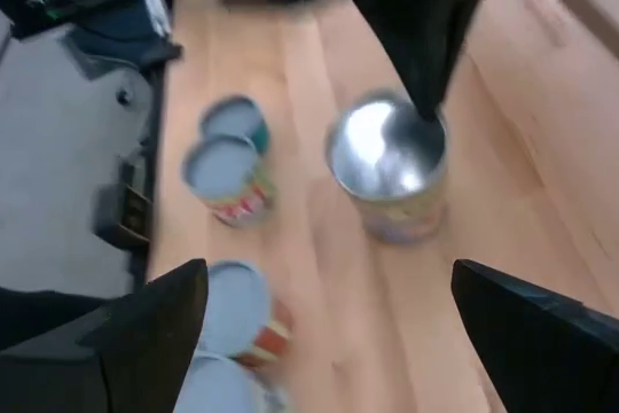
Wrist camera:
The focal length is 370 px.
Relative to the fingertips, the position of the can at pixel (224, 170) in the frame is higher.
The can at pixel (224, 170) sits 8 inches from the gripper's fingertips.
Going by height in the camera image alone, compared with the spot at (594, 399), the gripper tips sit higher.
